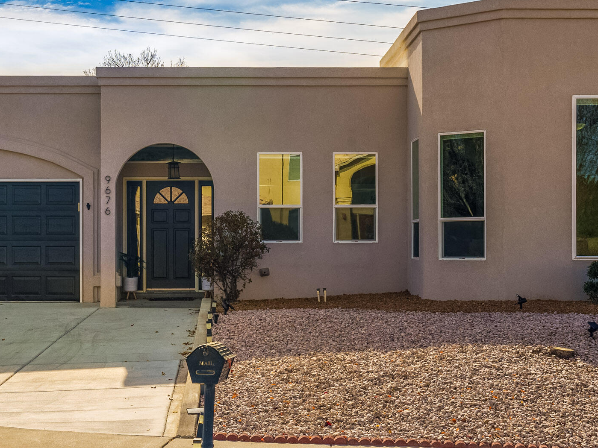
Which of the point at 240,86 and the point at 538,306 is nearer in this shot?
the point at 538,306

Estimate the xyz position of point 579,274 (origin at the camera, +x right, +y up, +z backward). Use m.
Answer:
(4.35, -0.80, -13.14)

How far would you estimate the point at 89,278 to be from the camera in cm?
1530

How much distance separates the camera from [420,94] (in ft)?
46.0

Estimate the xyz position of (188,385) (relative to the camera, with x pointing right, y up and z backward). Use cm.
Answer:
(-119, -175, -892)

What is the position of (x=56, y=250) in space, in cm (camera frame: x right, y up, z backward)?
(-455, -49, -1549)

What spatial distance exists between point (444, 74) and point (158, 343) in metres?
6.34

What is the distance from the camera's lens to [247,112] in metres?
15.2

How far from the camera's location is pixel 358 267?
15.2m

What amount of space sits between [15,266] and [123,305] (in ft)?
7.47

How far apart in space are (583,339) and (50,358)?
6518 mm

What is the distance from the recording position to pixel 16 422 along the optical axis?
762 cm

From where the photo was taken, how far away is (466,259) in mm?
13366

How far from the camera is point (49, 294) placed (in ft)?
50.7

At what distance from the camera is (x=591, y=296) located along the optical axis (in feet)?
41.8

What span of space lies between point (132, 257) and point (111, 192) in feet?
5.55

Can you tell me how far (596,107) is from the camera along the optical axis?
43.8ft

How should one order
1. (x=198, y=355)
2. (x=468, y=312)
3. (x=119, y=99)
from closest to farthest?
(x=198, y=355)
(x=468, y=312)
(x=119, y=99)

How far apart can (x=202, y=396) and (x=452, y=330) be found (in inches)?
209

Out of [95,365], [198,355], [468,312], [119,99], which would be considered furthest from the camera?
[119,99]

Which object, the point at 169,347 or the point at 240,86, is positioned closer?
the point at 169,347

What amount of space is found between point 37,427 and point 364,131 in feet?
30.5

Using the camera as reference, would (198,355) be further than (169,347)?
No
